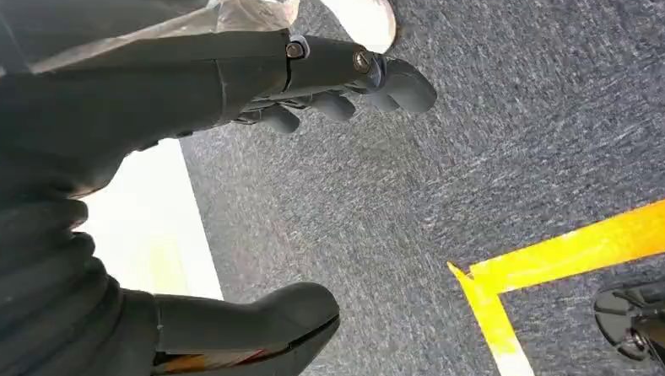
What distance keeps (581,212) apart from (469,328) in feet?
0.996

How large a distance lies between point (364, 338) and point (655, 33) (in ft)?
2.653

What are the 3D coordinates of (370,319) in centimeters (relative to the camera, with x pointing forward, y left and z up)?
(90.3, -9.3, -32.8)

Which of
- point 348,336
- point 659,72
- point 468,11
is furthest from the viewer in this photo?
point 348,336

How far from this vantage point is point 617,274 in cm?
51.6

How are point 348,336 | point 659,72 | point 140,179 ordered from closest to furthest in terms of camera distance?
1. point 659,72
2. point 348,336
3. point 140,179

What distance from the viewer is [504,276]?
640mm

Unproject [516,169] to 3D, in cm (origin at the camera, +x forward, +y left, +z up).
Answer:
(61.0, -30.7, 3.2)

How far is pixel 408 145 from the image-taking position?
0.778 metres

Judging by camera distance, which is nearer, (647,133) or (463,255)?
(647,133)

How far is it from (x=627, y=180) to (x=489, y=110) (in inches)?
8.99

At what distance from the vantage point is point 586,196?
1.766 feet

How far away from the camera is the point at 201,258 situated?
170.8 centimetres

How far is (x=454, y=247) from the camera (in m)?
0.711

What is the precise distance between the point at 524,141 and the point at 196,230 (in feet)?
4.976

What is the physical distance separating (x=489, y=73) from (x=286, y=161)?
25.52 inches

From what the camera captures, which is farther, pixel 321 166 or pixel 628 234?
pixel 321 166

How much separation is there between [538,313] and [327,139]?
617 millimetres

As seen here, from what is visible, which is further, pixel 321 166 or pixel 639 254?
pixel 321 166

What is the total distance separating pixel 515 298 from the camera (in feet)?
2.059

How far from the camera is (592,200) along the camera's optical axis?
20.92 inches

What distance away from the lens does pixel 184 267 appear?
1.644 meters

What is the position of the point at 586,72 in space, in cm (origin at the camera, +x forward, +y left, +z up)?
(52.7, -36.5, 16.7)
